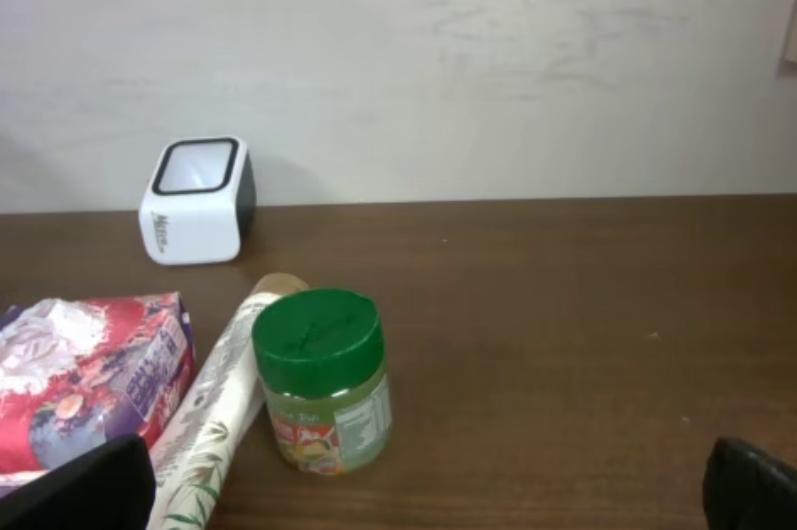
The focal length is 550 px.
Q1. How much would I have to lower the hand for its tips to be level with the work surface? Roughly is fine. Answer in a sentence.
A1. The fingertips are 7 in off the work surface.

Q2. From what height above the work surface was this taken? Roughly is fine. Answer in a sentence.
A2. The lens's height over the work surface is 10 in.

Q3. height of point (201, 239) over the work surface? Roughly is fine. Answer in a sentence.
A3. Measured up from the work surface, point (201, 239) is at 1 in.

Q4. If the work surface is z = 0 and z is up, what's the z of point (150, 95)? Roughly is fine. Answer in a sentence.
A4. Relative to the work surface, the height of point (150, 95) is 5 in.

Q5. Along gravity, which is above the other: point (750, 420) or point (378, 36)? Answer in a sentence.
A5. Of point (750, 420) and point (378, 36), point (378, 36) is higher.

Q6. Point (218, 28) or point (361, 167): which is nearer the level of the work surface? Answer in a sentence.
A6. The one that's lower is point (361, 167).

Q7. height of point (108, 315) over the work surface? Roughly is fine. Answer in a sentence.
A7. Relative to the work surface, the height of point (108, 315) is 2 in.

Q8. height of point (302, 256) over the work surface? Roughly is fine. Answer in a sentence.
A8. Measured up from the work surface, point (302, 256) is at 0 in.

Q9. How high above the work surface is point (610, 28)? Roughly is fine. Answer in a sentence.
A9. Relative to the work surface, the height of point (610, 28) is 7 in.

